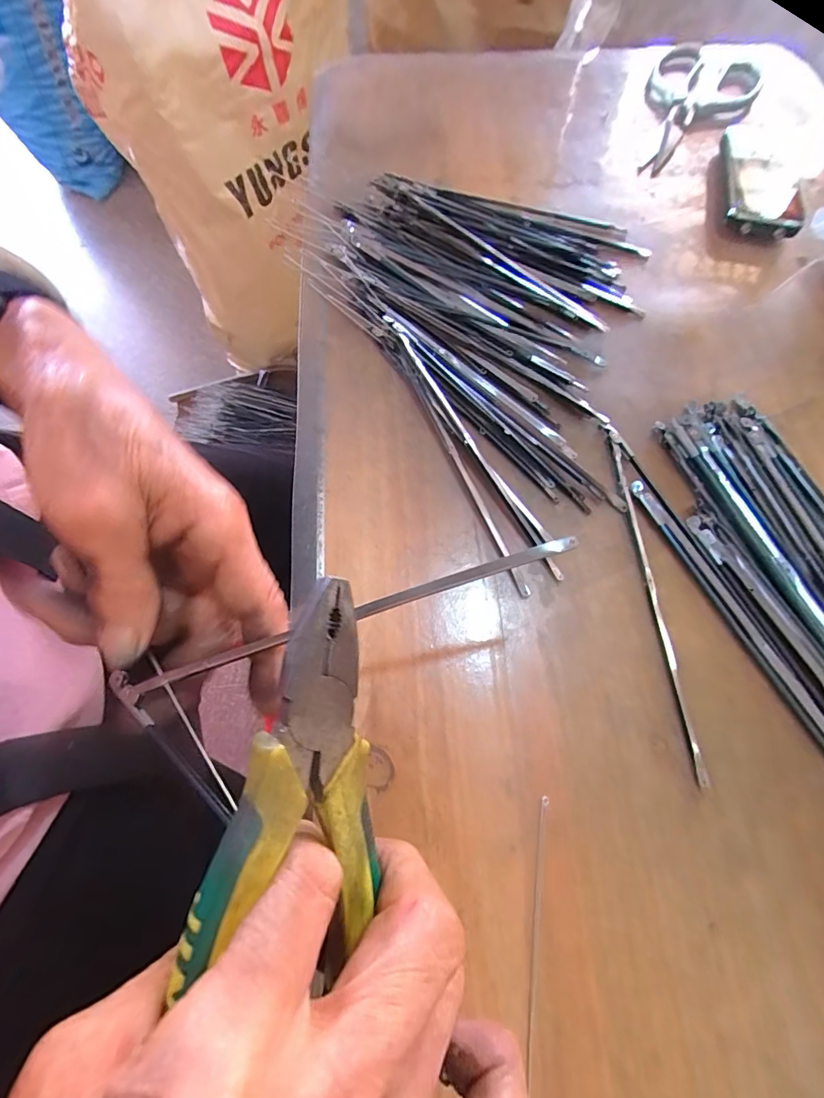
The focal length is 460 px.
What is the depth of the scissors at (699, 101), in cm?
40.6
